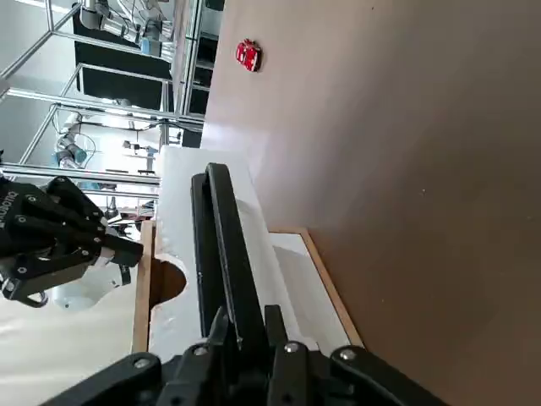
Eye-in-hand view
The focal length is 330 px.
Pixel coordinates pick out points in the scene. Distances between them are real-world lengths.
Query: From the spot at [502, 23], how far is the spot at [408, 243]?
Result: 16.3 cm.
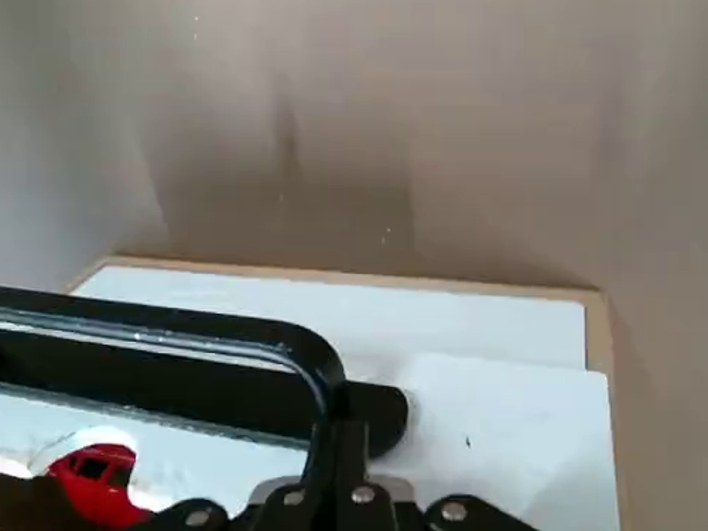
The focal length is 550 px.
Query: From the spot at [205, 455], how far is the black handle at [134, 322]?
Result: 4.8 cm.
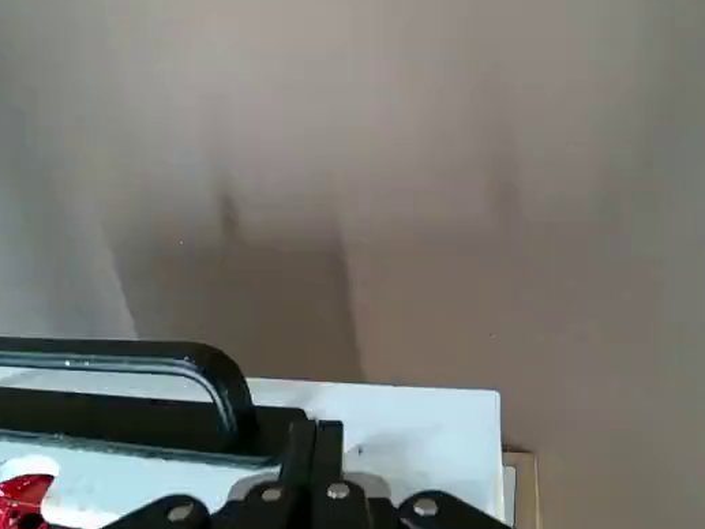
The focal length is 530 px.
Query: From the dark handle at [89, 363], how far is the spot at [333, 187]?
Result: 16.8 cm.
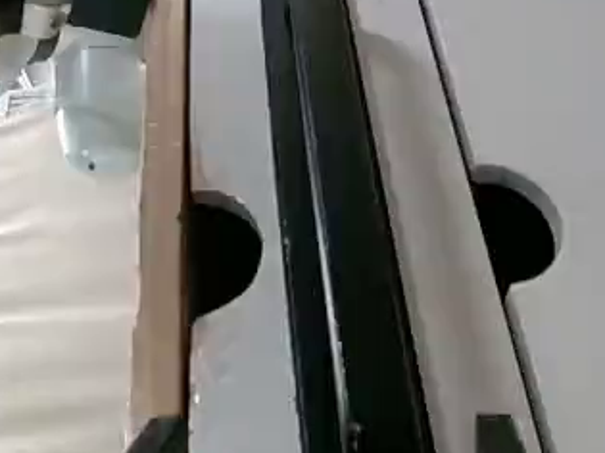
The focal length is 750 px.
Query: From the spot at [579, 25], how far is the spot at [66, 20]?
Result: 18.0 cm.
